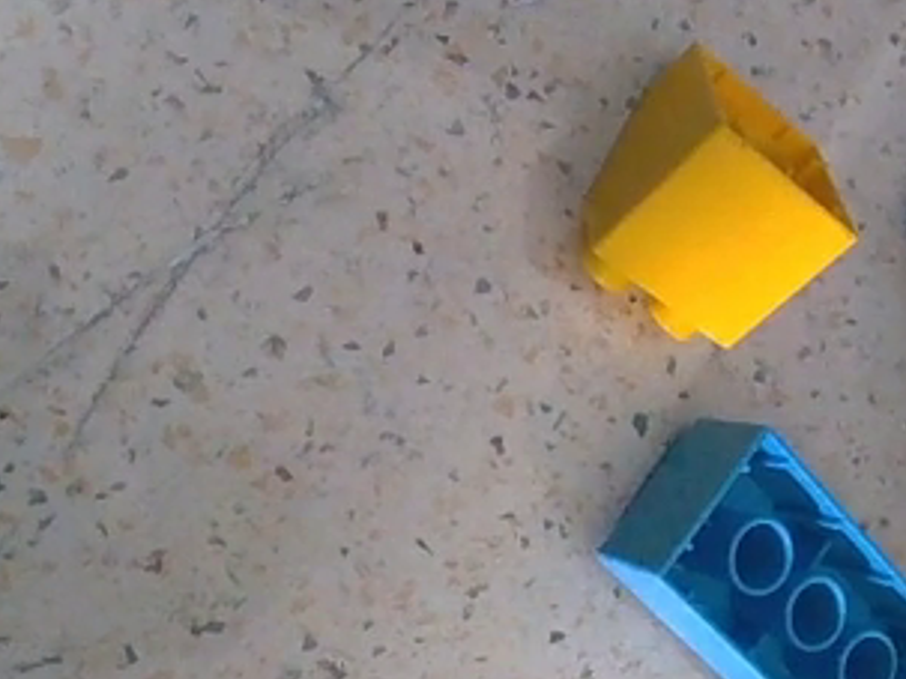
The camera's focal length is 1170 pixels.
Prompt: Can you tell me if the yellow lego @ [710, 210] is too wide for a gripper that opens to 20 mm?
Response: yes

Prompt: Holding the camera still, in which sideways direction must the yellow lego @ [710, 210] be moved to be centred in the image?
Response: left

Prompt: In the wrist camera image, which vertical direction is the yellow lego @ [710, 210] from the blue brick @ [737, 548]? Reply with down or up.
Response: up

